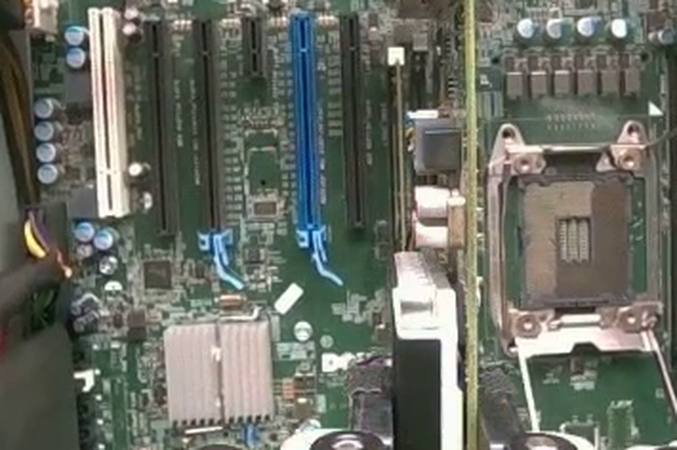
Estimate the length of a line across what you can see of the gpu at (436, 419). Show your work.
Physical span ≈ 1.1 cm
Endpoints: (393, 420), (462, 419)
Span in pixels = √((462 - 393)² + (420 - 419)²) = 69 px
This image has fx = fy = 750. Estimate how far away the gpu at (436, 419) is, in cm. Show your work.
Depth = focal length · physical span / span in pixels = 750 · 1.1 / 69 = 12.0 cm
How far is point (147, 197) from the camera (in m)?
0.323
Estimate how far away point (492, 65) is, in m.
0.329
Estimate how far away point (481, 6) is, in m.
0.326
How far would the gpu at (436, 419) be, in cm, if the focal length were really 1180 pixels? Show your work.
Depth = focal length · physical span / span in pixels = 1180 · 1.1 / 69 = 18.8 cm
